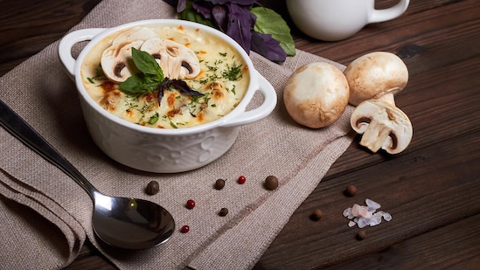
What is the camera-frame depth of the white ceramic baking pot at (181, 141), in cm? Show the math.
Edges: (78, 95), (277, 95)
Real span parallel to the image plane ≈ 13.5 cm
Span in the image = 277 − 78 = 199 px
Focal length ≈ 1340 px
Depth = focal length × real span ÷ span in the image = 1340 × 13.5 ÷ 199 = 90.9 cm
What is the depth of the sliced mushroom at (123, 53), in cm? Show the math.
Edges: (145, 27), (108, 79)
Real span parallel to the image plane ≈ 4.5 cm
Span in the image = √((145 − 108)² + (79 − 27)²) = 64 px
Depth = focal length × real span ÷ span in the image = 1340 × 4.5 ÷ 64 = 94.2 cm
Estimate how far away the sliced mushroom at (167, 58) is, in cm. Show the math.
Edges: (154, 37), (191, 78)
Real span parallel to the image plane ≈ 3.9 cm
Span in the image = √((191 − 154)² + (78 − 37)²) = 55 px
Depth = focal length × real span ÷ span in the image = 1340 × 3.9 ÷ 55 = 95.0 cm
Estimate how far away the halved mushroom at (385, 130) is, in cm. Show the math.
Edges: (350, 126), (412, 126)
Real span parallel to the image plane ≈ 4.4 cm
Span in the image = 412 − 350 = 62 px
Depth = focal length × real span ÷ span in the image = 1340 × 4.4 ÷ 62 = 95.1 cm
